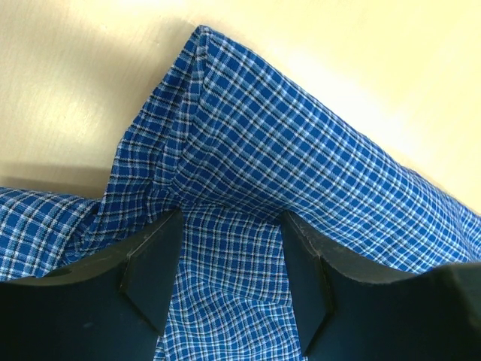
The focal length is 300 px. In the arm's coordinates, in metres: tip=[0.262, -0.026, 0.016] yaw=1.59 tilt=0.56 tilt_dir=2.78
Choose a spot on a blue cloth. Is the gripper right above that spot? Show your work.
Blue cloth: at (229, 143)
Where the gripper would land: (230, 214)
Offset right in the picture ≈ 0.000 m
Offset up in the picture ≈ 0.038 m
Picture right, in the arm's axes = (cos(yaw), sin(yaw)) = (cos(1.59), sin(1.59)) = (-0.019, 1.000)
Picture up, in the arm's axes = (-sin(yaw), cos(yaw)) = (-1.000, -0.019)
Move = offset right × picture right + offset up × picture up = 0.000 × (-0.019, 1.000) + 0.038 × (-1.000, -0.019) = (-0.038, -0.001) m
Target = tip + move = (0.262, -0.026) + (-0.038, -0.001) = (0.224, -0.027) m
Length of the move = √((-0.038)² + (-0.001)²) = 0.038 m
Lined up (within 0.02 m)? 0.038 ≥ 0.02, so no
